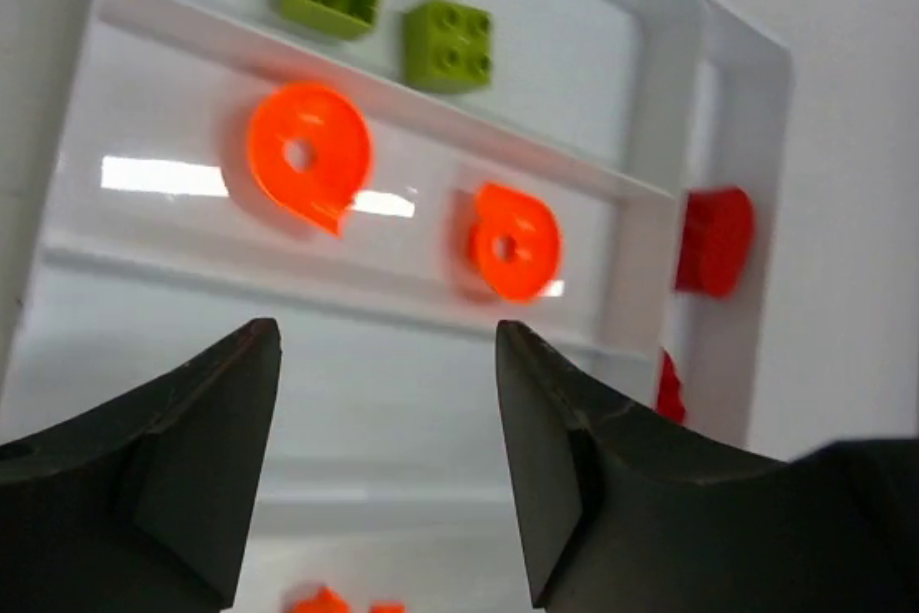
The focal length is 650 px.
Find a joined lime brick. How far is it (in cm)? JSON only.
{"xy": [448, 35], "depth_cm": 26.8}
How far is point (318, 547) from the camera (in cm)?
26.4
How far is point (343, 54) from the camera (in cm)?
26.2
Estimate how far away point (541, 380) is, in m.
0.104
